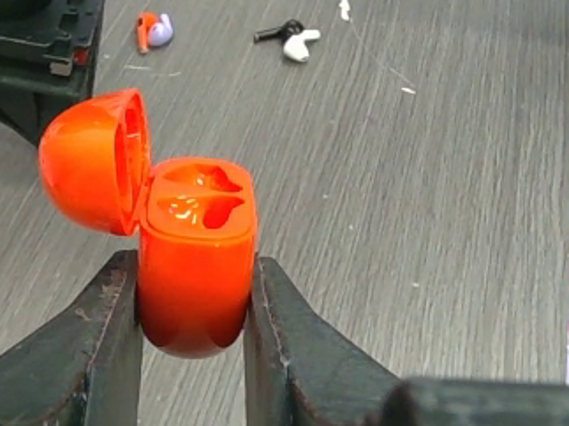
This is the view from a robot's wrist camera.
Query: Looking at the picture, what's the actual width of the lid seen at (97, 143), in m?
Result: 0.02
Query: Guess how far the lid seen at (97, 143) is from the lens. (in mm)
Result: 115
